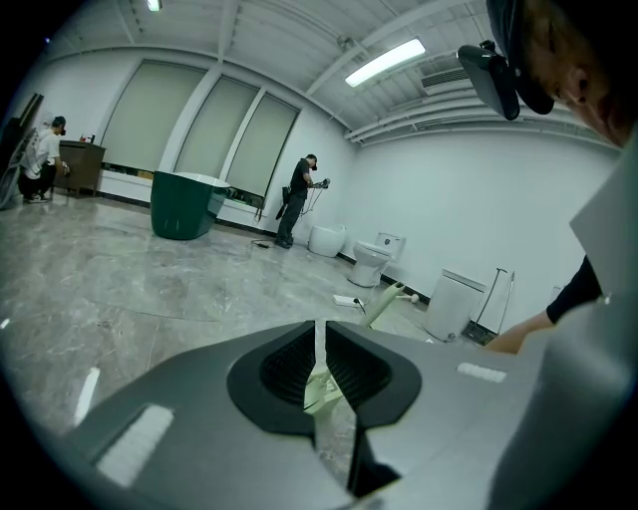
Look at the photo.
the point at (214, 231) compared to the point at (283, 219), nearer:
The point at (214, 231)
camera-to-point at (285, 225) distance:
6.8 feet
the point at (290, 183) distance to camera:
6.8 feet
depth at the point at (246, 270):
3.2 feet
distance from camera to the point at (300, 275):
4.2 feet
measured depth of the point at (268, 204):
8.0 feet
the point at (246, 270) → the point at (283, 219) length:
4.1 feet
